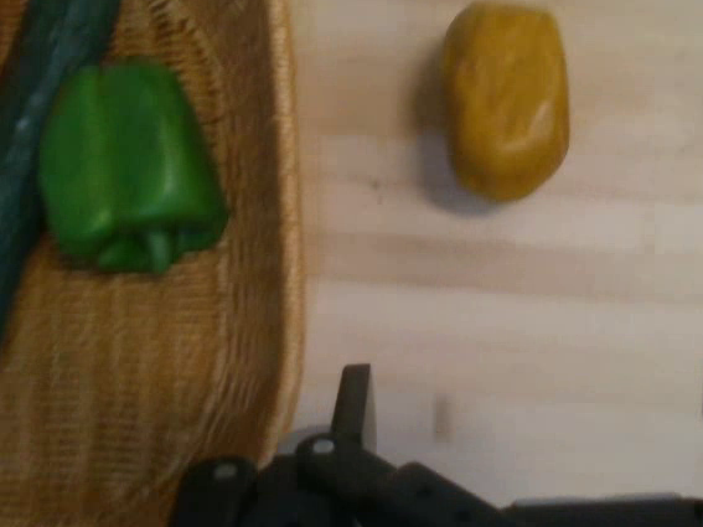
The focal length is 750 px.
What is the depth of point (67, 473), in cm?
34.5
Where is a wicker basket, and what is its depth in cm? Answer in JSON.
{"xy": [268, 205], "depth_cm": 31.9}
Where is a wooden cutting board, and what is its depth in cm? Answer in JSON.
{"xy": [558, 316], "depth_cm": 35.9}
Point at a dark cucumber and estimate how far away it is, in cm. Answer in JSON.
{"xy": [50, 68], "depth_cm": 33.4}
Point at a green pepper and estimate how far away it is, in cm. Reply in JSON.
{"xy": [124, 168], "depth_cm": 30.2}
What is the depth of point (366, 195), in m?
0.369
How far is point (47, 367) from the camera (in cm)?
35.2
